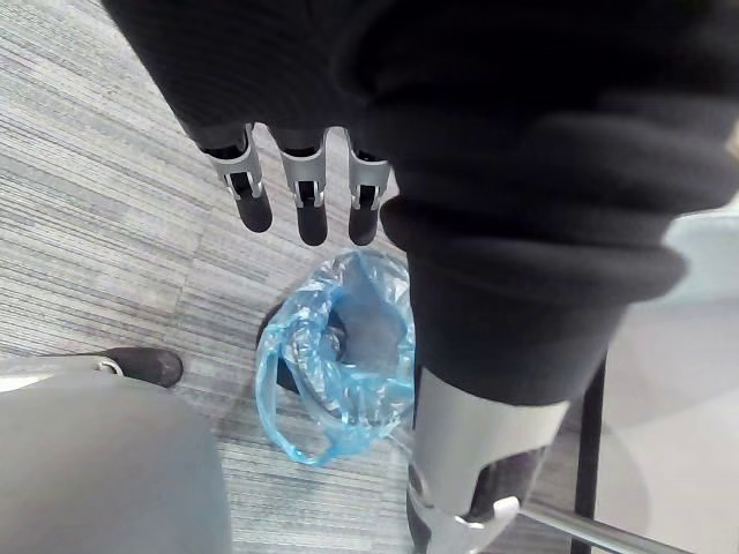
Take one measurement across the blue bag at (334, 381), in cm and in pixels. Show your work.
Real span ≈ 22.6 cm
Endpoints: (334, 257), (334, 456)
Apparent span = 456 - 257 = 199 px
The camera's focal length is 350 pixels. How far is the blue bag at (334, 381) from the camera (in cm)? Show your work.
Depth = focal length · real span / apparent span = 350 · 22.6 / 199 = 39.7 cm
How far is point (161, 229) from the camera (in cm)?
54.7
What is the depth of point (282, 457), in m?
0.60
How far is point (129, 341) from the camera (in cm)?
51.0
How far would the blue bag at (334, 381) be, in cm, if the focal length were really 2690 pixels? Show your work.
Depth = focal length · real span / apparent span = 2690 · 22.6 / 199 = 305.5 cm
